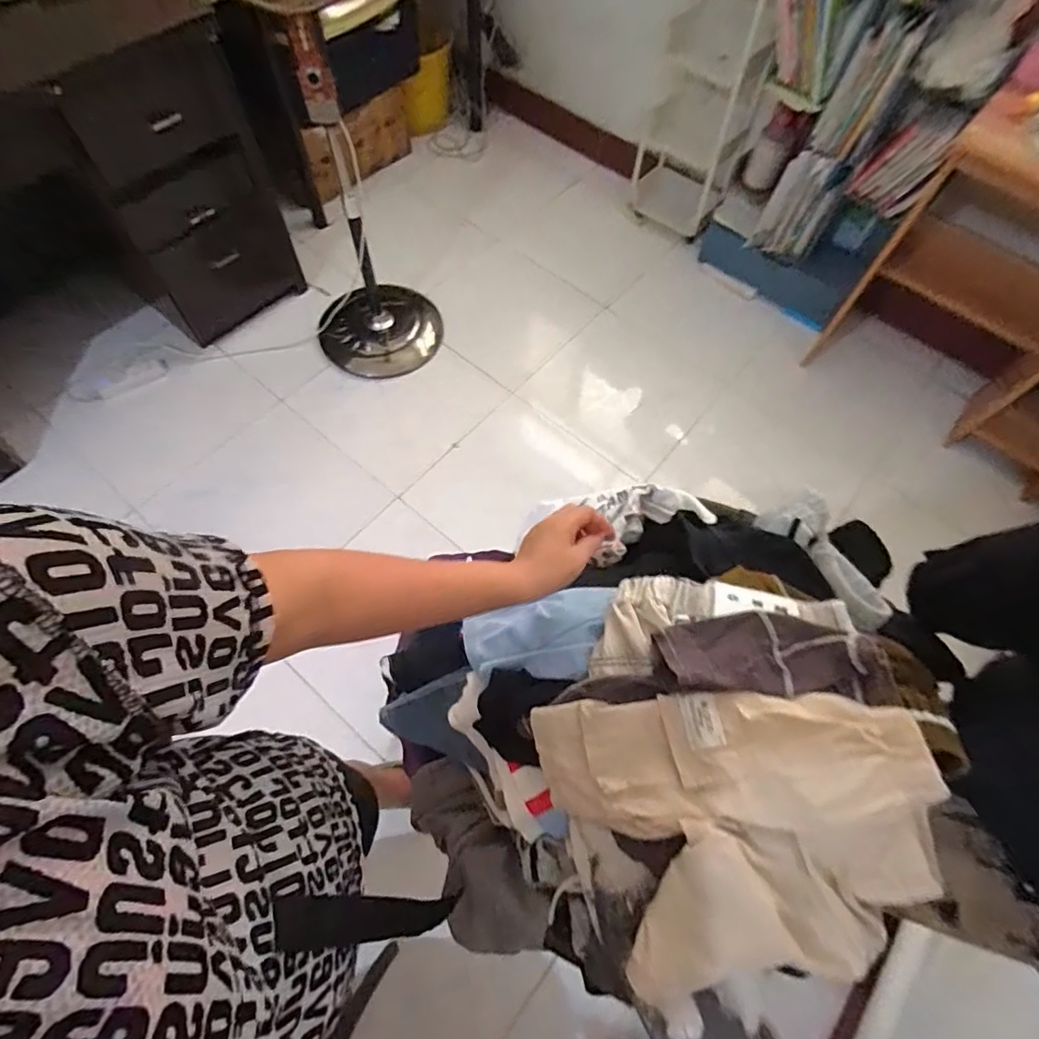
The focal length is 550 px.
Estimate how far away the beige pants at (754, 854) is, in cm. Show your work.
Edge pixels: (550, 790), (948, 790)
Actual span: about 37.9 cm
Span in the image = 948 - 550 = 398 px
Distance from the camera = focal length * actual span / span in the image = 550 * 37.9 / 398 = 52.4 cm
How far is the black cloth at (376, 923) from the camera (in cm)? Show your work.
Edge pixels: (273, 921), (447, 918)
Actual span: about 15.1 cm
Span in the image = sqrt((447 - 273)^2 + (921 - 918)^2) = 174 px
Distance from the camera = focal length * actual span / span in the image = 550 * 15.1 / 174 = 47.7 cm
